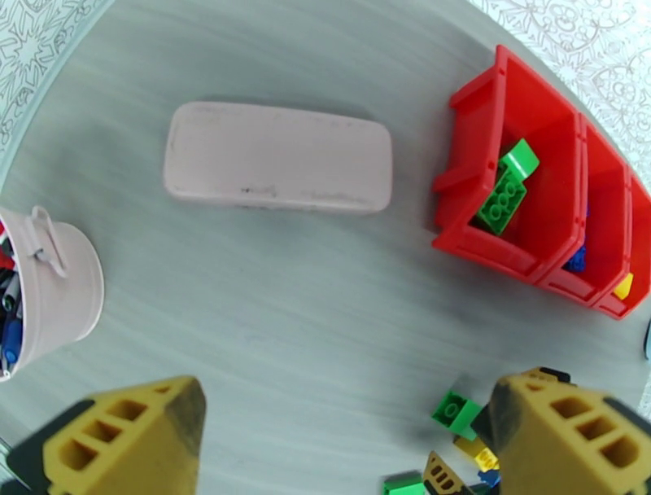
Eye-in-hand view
After turning this image 90 degrees to the right, is the green lego at column 455, row 413 in the bottom or top half? -> Bottom
Suppose someone nudged the glossy green sloped brick at column 521, row 160 farther from the gripper. In the camera's view, would it shift right or left? -> Right
